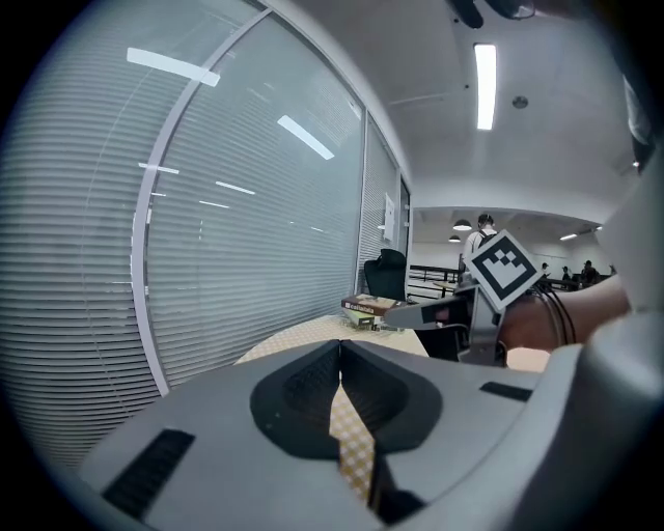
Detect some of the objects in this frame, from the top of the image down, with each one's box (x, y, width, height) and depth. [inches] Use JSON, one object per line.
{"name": "black pendant lamp", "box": [453, 219, 19, 12], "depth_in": 120.1}
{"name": "black office chair", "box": [364, 249, 104, 112], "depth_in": 48.5}
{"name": "brown board game box", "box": [341, 294, 66, 22], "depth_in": 22.3}

